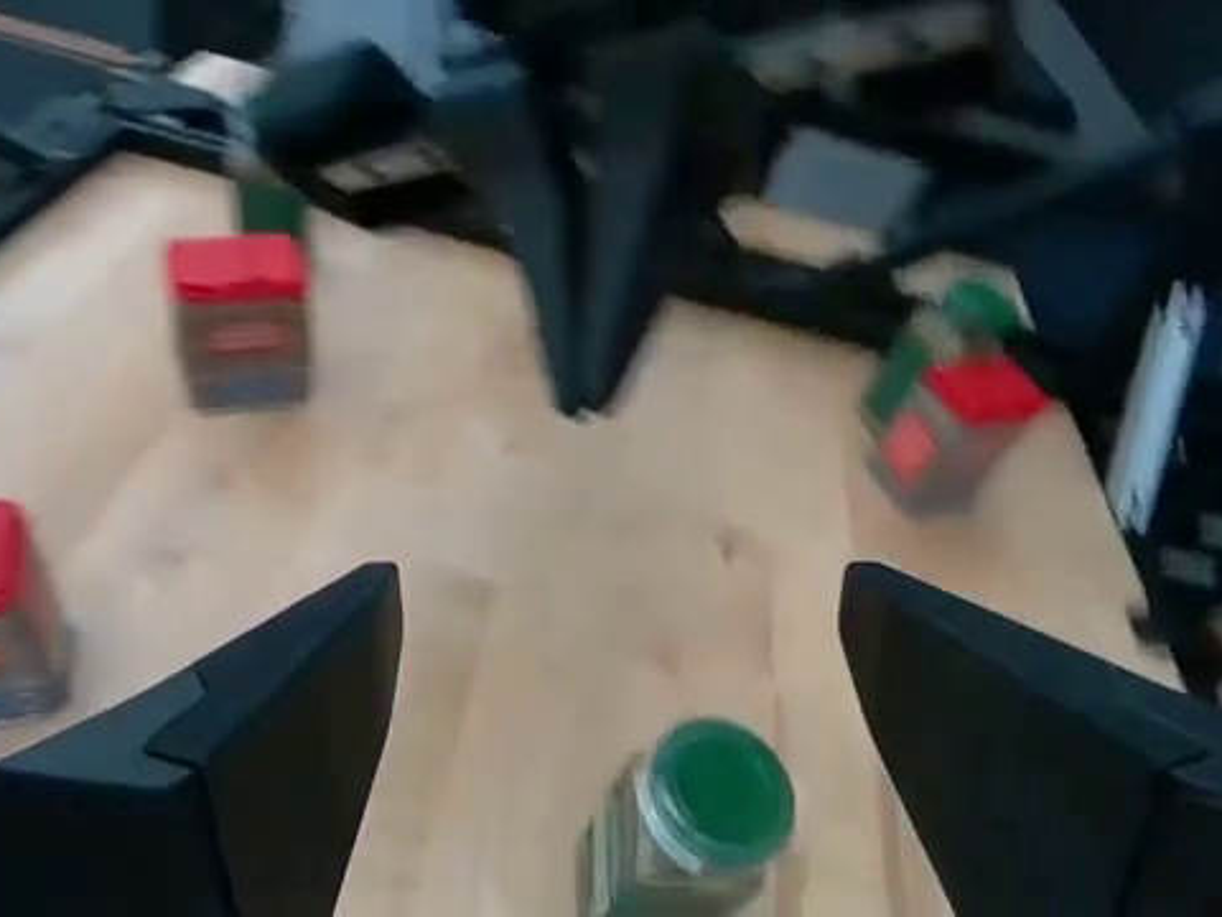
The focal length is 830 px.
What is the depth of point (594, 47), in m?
0.18
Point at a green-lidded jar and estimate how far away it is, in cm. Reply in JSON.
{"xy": [955, 329], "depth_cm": 47.3}
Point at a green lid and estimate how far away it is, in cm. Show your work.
Location: (719, 778)
Endpoints: (720, 722), (720, 867)
Size in pixels = 867 − 722 = 145 px
Physical size ≈ 4.1 cm
Distance = focal length × physical size / size in pixels = 830 × 4.1 / 145 = 23.5 cm
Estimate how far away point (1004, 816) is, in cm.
7.6
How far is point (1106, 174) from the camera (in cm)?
50.3
